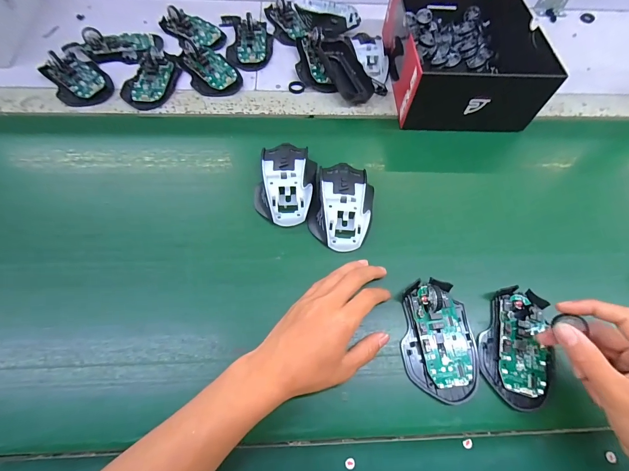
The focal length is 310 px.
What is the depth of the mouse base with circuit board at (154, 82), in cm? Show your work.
Edge pixels: (169, 55), (134, 107)
Physical size ≈ 9.4 cm
Size in the image = √((169 - 134)² + (107 - 55)²) = 63 px
Distance from the camera = focal length × physical size / size in the image = 310 × 9.4 / 63 = 46.3 cm
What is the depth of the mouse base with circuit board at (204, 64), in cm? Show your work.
Edge pixels: (179, 39), (237, 91)
Physical size ≈ 12.2 cm
Size in the image = √((237 - 179)² + (91 - 39)²) = 78 px
Distance from the camera = focal length × physical size / size in the image = 310 × 12.2 / 78 = 48.5 cm
